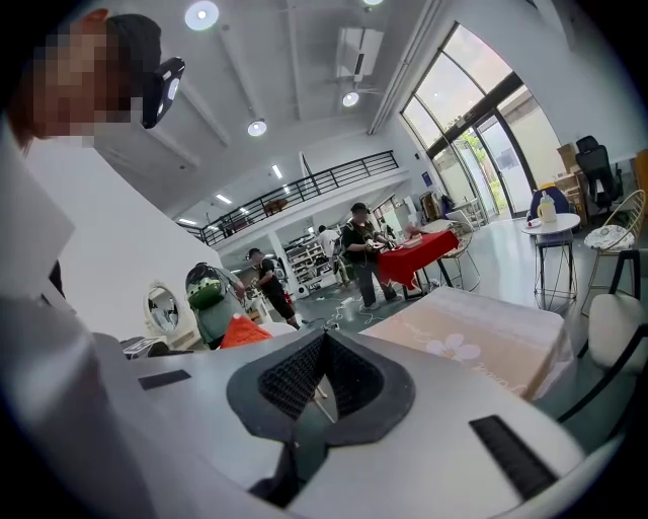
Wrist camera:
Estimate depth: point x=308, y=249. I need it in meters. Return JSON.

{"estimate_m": 5.202}

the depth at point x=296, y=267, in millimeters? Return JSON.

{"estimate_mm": 5277}

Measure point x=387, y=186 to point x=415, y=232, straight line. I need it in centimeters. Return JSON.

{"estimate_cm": 382.7}

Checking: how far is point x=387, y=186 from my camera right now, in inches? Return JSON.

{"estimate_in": 187.0}

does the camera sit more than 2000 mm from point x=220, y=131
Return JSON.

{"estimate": true}

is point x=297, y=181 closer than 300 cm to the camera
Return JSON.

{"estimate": false}

